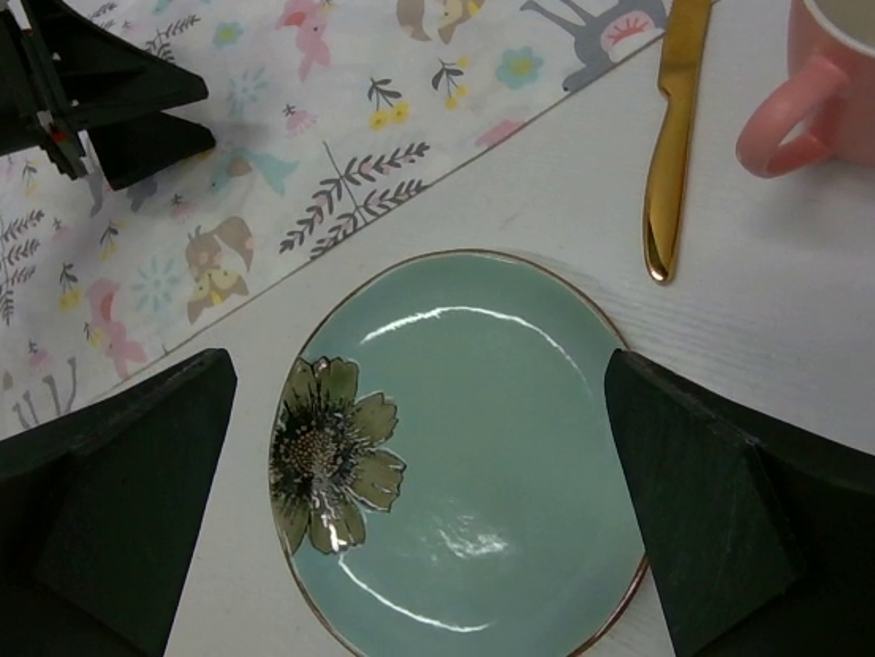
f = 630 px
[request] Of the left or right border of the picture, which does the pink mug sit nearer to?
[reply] right
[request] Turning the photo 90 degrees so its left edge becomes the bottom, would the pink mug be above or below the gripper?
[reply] above
